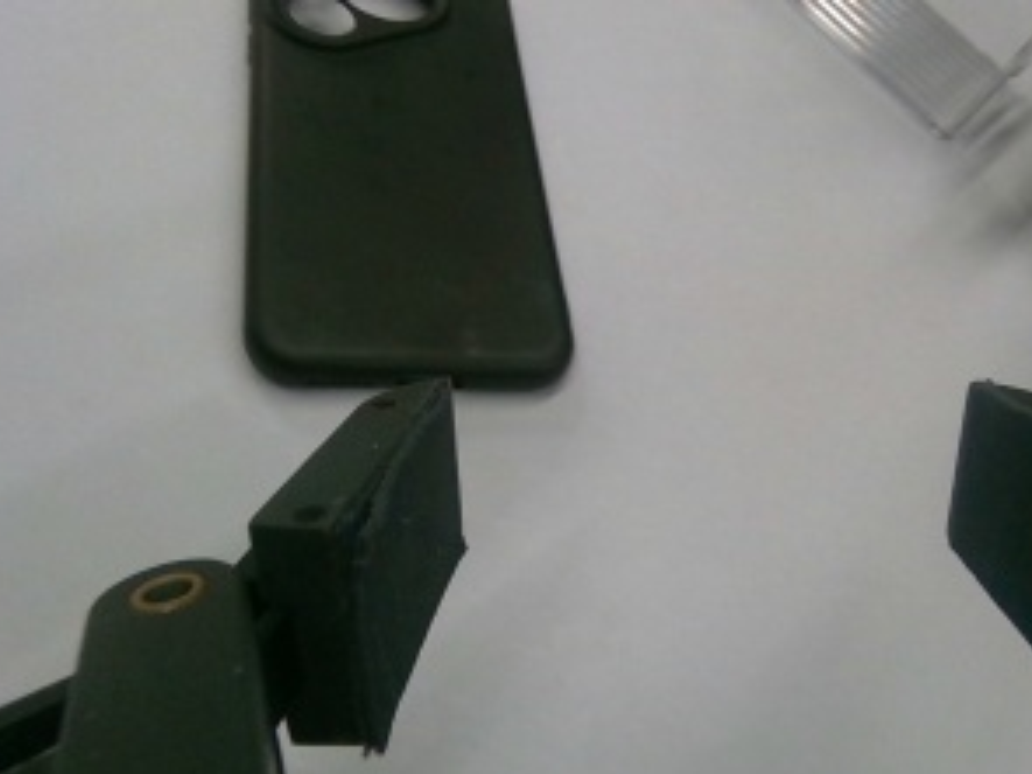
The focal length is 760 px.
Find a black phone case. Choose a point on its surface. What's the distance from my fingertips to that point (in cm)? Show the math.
Where the fingertips would meet: at (697, 434), depth ≈ 11.2 cm
Black phone case: at (404, 281), depth ≈ 18.7 cm
Ahead = object depth - fingertip depth = 18.7 - 11.2 = 7.5 cm
Right of the fingertips ≈ -6.6 cm
Down from the fingertips ≈ -3.6 cm
Total distance = √(ahead² + right² + down²) = √(7.5² + (-6.6)² + (-3.6)²) = 10.6 cm
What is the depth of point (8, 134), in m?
0.175
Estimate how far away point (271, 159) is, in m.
0.187
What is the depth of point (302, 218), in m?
0.184
